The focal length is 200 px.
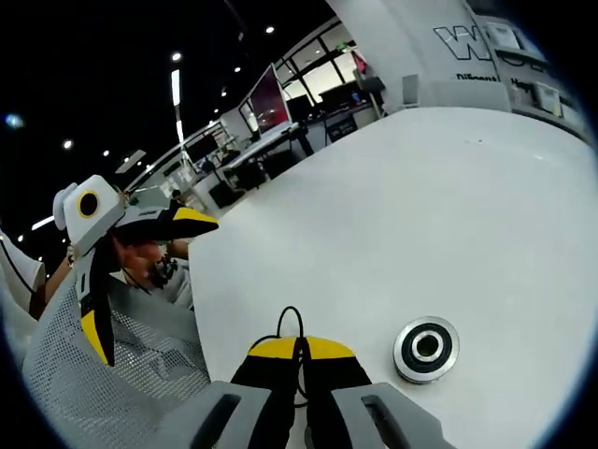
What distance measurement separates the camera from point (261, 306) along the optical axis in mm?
194

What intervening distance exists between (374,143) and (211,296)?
0.508m

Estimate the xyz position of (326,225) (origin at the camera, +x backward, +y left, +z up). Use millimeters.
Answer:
(-256, -33, 17)

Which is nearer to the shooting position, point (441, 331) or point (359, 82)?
point (441, 331)

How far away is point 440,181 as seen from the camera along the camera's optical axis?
0.221 m

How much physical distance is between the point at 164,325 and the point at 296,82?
4621 mm

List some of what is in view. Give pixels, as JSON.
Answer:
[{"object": "thin rubber ring", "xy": [288, 321]}]

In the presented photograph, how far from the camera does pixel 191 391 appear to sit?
0.432 feet

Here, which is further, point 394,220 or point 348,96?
point 348,96

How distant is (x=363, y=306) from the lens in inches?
5.76

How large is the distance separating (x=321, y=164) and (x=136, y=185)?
592.7 centimetres

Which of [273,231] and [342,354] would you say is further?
[273,231]

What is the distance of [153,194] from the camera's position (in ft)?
13.313

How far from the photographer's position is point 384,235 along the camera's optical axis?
0.197m

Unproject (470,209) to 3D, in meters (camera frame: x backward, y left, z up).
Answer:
(-0.161, -0.191, 0.034)

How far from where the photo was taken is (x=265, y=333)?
164mm

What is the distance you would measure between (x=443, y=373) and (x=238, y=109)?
5930 mm

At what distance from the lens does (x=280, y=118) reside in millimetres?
579
